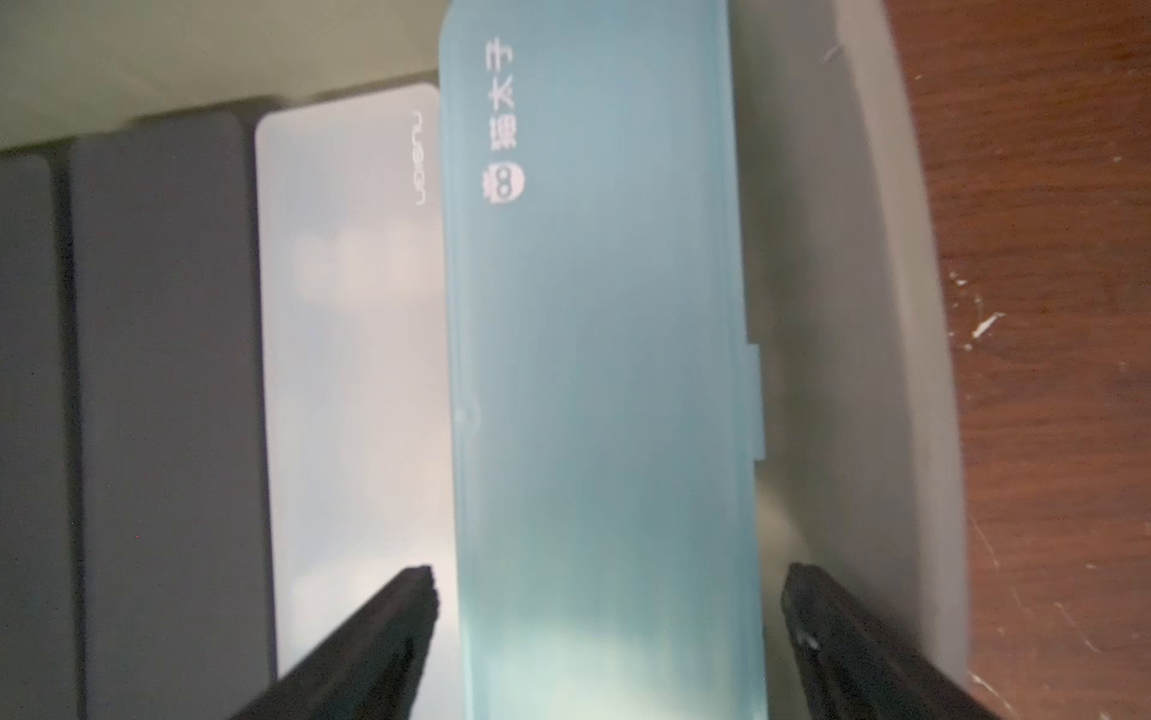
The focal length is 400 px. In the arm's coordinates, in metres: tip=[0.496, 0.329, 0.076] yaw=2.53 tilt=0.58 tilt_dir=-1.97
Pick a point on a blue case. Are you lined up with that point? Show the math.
Blue case: at (593, 343)
Where the gripper would land: (591, 591)
Gap right in the picture: about 0.000 m
Gap up in the picture: about 0.054 m
Picture right, in the arm's axes = (cos(yaw), sin(yaw)) = (cos(2.53), sin(2.53)) = (-0.819, 0.574)
Picture up, in the arm's axes = (-sin(yaw), cos(yaw)) = (-0.574, -0.819)
Move = gap right * picture right + gap up * picture up = 0.000 * (-0.819, 0.574) + 0.054 * (-0.574, -0.819) = (-0.031, -0.044) m
New position = tip + move = (0.496, 0.329) + (-0.031, -0.044) = (0.465, 0.285) m
Distance to move = sqrt((-0.031)^2 + (-0.044)^2) = 0.054 m
Lined up (within 0.02 m)? 0.054 >= 0.02, so no
